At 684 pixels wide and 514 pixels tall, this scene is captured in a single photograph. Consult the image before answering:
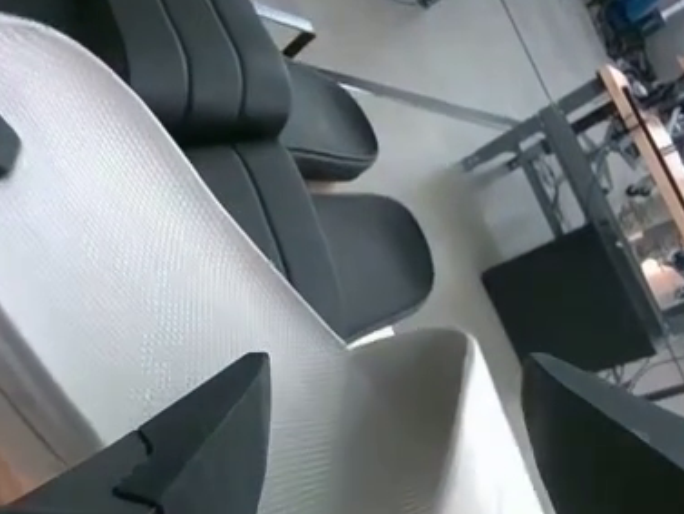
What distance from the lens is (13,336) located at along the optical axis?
102mm

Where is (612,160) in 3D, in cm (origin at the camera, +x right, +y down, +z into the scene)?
(139.8, -49.7, 302.2)

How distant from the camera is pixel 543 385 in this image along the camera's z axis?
0.315ft

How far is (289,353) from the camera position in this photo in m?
0.161

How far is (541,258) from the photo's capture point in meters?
2.557

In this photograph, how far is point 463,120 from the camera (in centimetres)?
343.0

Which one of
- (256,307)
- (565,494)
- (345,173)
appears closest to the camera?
(565,494)

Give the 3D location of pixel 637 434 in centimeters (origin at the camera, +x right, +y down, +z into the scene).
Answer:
(3.7, 2.2, 7.1)

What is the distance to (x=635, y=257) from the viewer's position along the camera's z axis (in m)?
2.525

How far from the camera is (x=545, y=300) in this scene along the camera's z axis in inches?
100.73

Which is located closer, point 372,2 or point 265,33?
point 265,33

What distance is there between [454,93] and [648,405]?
11.866 feet

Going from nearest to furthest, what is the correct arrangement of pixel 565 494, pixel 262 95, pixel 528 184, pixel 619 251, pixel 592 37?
pixel 565 494 < pixel 262 95 < pixel 619 251 < pixel 528 184 < pixel 592 37

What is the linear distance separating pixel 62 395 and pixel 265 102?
7.71 inches

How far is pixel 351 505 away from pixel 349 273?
0.202 meters

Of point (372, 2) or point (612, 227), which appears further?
point (372, 2)

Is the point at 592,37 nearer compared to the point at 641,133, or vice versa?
the point at 641,133

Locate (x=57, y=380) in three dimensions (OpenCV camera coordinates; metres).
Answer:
(-0.051, 0.022, 0.106)

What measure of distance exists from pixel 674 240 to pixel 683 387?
758mm

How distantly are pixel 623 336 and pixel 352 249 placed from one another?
2.352 m

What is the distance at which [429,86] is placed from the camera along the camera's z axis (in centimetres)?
328.4

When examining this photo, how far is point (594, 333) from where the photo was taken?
95.91 inches

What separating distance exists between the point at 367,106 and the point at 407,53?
0.758 metres
